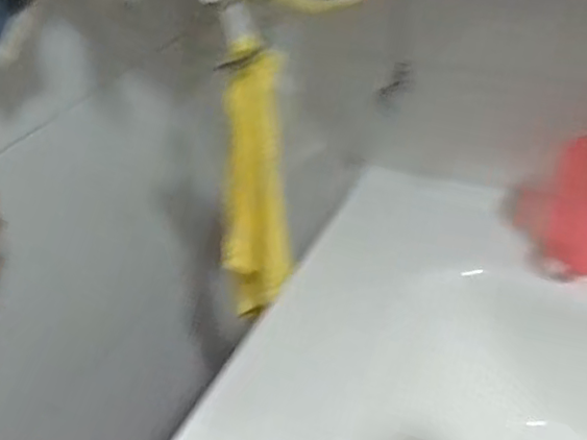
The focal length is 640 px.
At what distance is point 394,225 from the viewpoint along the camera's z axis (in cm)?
62.0

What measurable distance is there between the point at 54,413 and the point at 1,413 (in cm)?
7.6

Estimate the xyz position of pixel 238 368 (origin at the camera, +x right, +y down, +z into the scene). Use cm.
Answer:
(-4.4, 11.8, 50.2)

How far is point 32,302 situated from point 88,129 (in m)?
0.181

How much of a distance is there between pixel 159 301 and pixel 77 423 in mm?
172

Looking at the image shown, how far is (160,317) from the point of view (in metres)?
0.806

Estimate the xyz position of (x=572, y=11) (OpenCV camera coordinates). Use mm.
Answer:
(242, -180, 565)

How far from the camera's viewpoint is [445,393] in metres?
0.525

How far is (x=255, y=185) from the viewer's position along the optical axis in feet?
1.869

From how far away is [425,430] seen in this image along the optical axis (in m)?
0.504

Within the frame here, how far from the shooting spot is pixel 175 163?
29.65 inches

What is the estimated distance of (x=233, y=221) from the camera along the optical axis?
58.7 centimetres

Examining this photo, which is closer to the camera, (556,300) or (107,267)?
(556,300)

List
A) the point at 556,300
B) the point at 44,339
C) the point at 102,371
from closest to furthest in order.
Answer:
the point at 556,300 → the point at 44,339 → the point at 102,371

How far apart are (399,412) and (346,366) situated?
2.20 inches

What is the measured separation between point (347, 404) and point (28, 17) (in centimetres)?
38.2

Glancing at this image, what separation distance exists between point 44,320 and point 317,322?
296mm

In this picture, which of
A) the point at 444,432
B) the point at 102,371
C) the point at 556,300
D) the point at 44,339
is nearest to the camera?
the point at 444,432

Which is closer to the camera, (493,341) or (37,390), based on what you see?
(493,341)

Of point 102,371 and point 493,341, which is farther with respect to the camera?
point 102,371

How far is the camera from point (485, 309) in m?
0.571

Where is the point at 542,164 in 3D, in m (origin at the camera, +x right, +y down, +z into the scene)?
(0.238, -0.053, 0.617)

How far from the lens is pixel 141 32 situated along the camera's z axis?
2.106 ft
